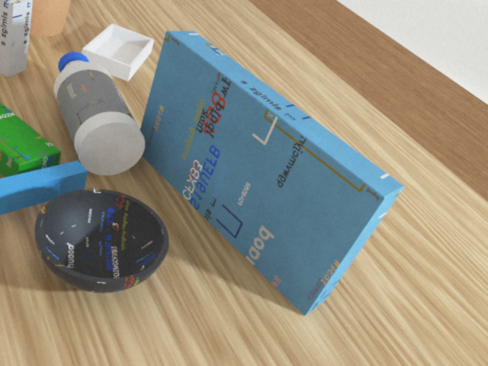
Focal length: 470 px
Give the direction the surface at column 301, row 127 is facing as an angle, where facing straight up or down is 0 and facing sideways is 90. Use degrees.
1 deg
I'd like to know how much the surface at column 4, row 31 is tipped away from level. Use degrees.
90 deg
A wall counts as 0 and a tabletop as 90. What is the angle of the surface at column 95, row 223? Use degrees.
42 deg
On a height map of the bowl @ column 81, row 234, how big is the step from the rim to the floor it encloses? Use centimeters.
2.9 centimeters
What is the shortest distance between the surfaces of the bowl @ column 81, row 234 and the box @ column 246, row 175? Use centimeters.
6.4 centimeters
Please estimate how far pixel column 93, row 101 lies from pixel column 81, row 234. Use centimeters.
11.5 centimeters
